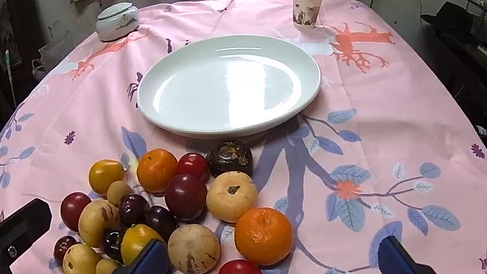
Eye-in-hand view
If the items were numbered upward starting from the bottom of the picture, which of the paper cup or the orange located at (264, 233) gets the larger number? the paper cup
If this photo were turned upside down, which would then appear lower in it: the paper cup or the orange located at (264, 233)? the paper cup
